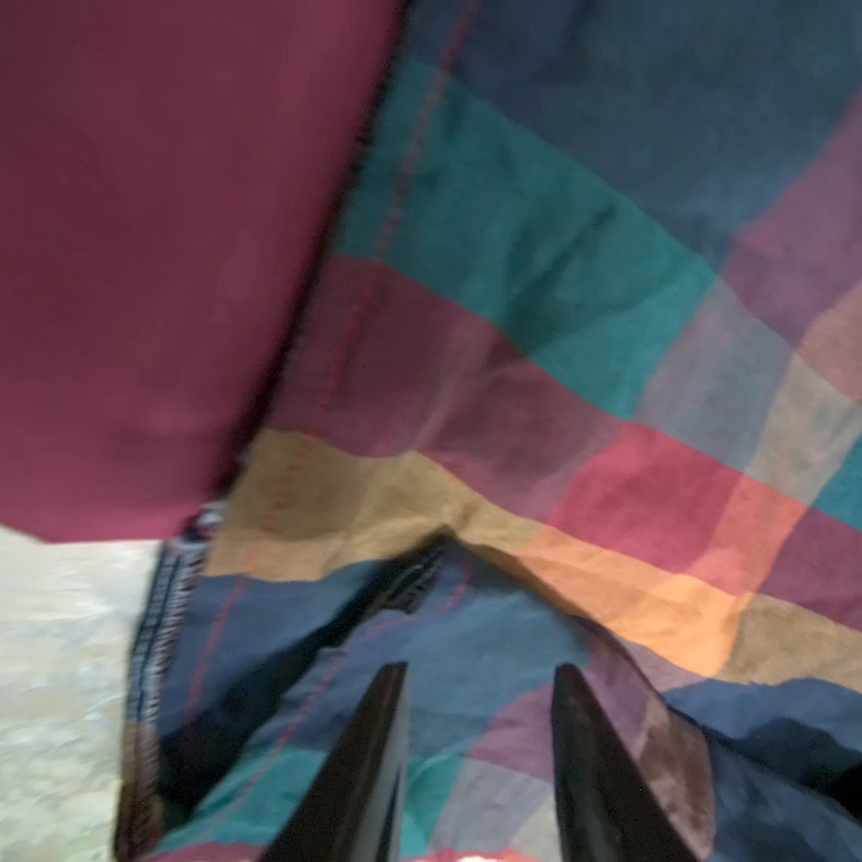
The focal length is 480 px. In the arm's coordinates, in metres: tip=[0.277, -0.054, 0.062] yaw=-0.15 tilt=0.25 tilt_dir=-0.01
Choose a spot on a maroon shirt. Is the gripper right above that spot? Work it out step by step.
Maroon shirt: at (39, 261)
Spot straight below the gripper: (432, 534)
Gap right in the picture ≈ -0.062 m
Gap up in the picture ≈ 0.075 m
Picture right, in the arm's axes = (cos(yaw), sin(yaw)) = (cos(-0.15), sin(-0.15)) = (0.989, -0.149)
Picture up, in the arm's axes = (-sin(yaw), cos(yaw)) = (0.149, 0.989)
Move = gap right · picture right + gap up · picture up = -0.062 · (0.989, -0.149) + 0.075 · (0.149, 0.989) = (-0.050, 0.083) m
Target = tip + move = (0.277, -0.054) + (-0.050, 0.083) = (0.227, 0.029) m
Length of the move = √((-0.050)² + 0.083²) = 0.097 m
Lined up (within 0.02 m)? 0.097 ≥ 0.02, so no
